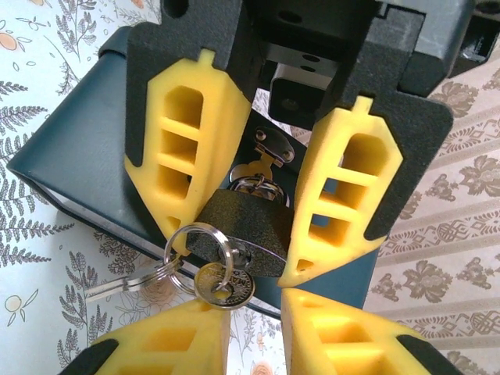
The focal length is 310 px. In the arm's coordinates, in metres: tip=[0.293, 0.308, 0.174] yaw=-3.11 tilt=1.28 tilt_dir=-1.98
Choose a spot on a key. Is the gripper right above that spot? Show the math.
Key: at (237, 293)
Going straight down, the gripper lands at: (18, 348)
Error right in the image ~ -0.012 m (measured in the arm's xy plane; from this camera angle, the point appears right of the landing spot)
Error up in the image ~ 0.000 m
Image right, in the arm's axes = (cos(yaw), sin(yaw)) = (cos(-3.11), sin(-3.11)) = (-1.000, -0.032)
Image up, in the arm's axes = (-sin(yaw), cos(yaw)) = (0.032, -1.000)
Move = error right * image right + error up * image up = -0.012 * (-1.000, -0.032) + 0.000 * (0.032, -1.000) = (0.012, 0.000) m
New position = tip + move = (0.293, 0.308) + (0.012, 0.000) = (0.305, 0.308) m
Length of the move = sqrt(0.012**2 + 0.000**2) = 0.012 m
Lined up (within 0.02 m)? 0.012 < 0.02, so yes
